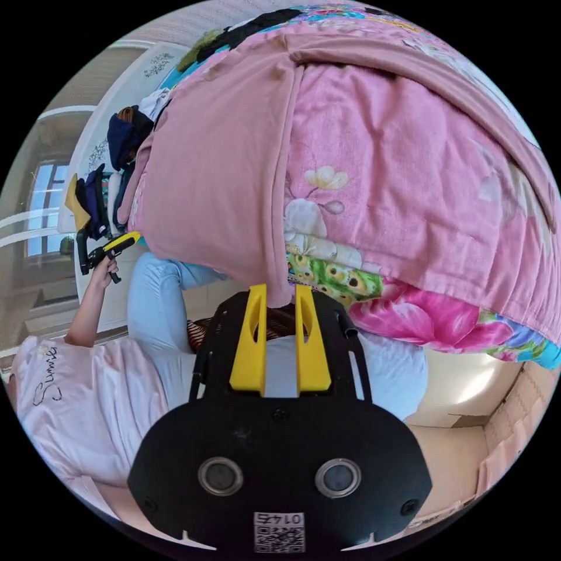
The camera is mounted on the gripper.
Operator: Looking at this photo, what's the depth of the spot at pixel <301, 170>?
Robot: It's about 6.5 in away.
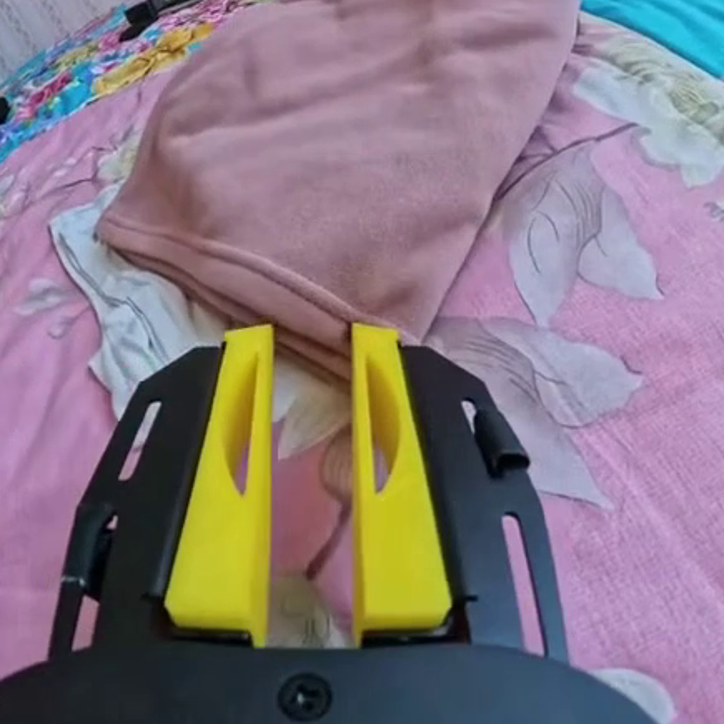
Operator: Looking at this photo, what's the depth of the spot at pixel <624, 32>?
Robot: It's about 13.4 in away.
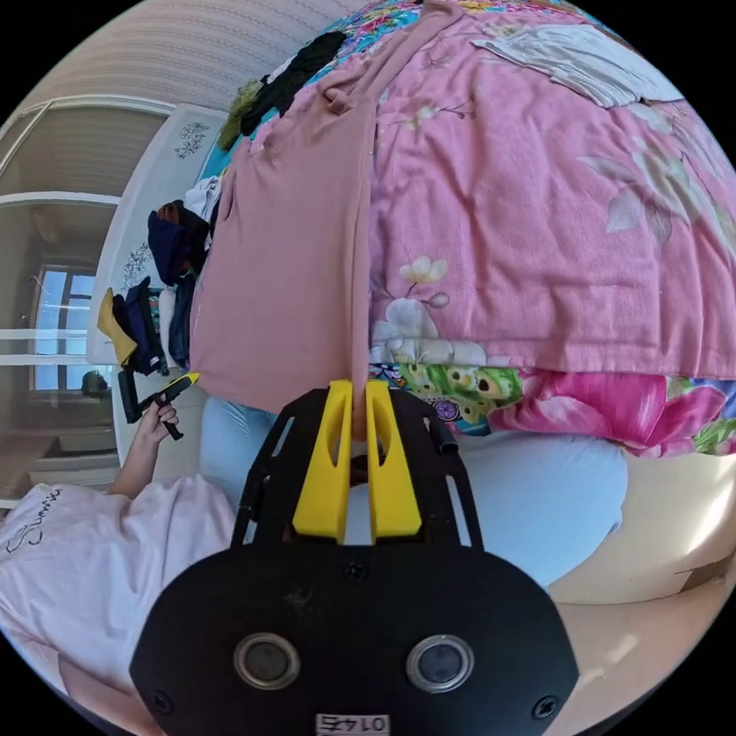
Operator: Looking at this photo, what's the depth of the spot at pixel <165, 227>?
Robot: It's about 22.3 in away.
